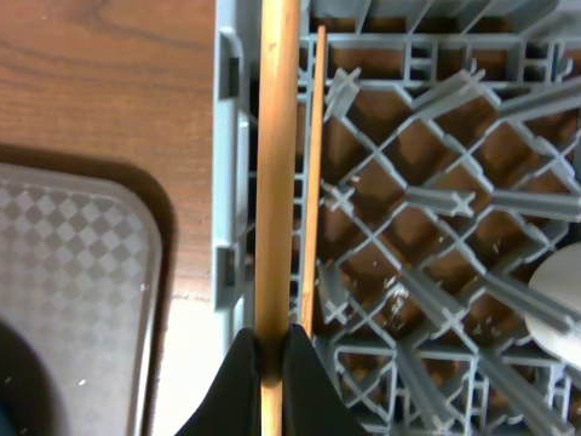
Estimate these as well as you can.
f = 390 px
**Estimate depth: the point at x=124, y=189.**
approx. 270 mm

**Are the camera and the point at x=82, y=328 separated by more than 130 mm? Answer yes or no.**
yes

**Tell me the distance from the camera to the point at x=557, y=417.**
approx. 240 mm

